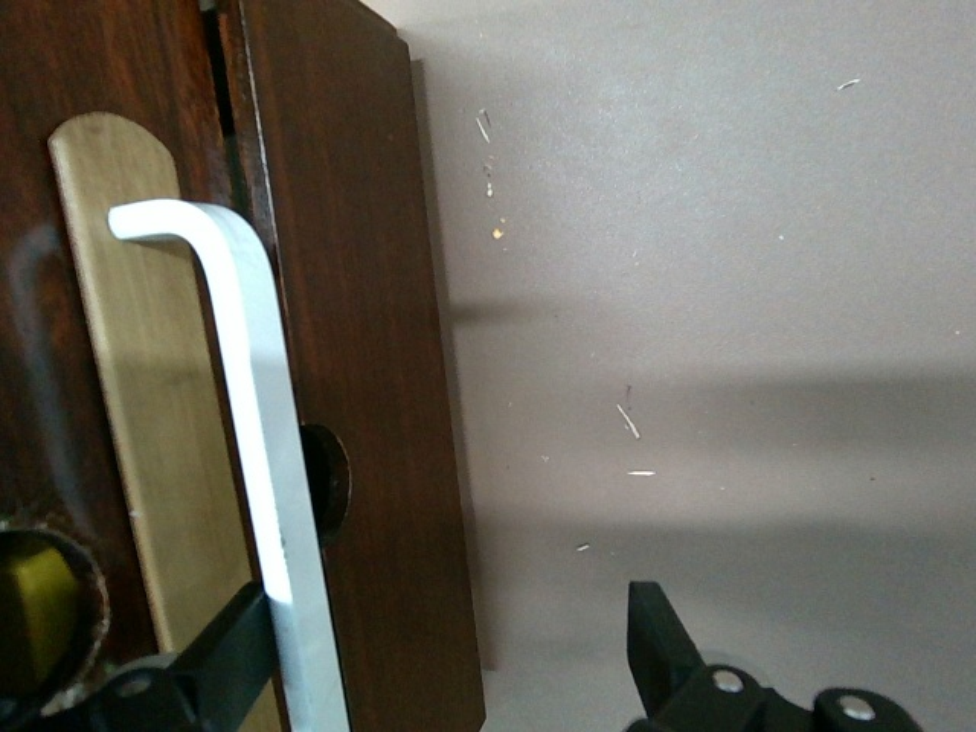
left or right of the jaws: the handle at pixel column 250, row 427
left
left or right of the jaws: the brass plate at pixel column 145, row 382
left
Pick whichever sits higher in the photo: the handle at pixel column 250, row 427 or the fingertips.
the handle at pixel column 250, row 427
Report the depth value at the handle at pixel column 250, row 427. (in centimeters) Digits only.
12.9
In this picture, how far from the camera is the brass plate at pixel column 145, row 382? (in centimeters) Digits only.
13.7
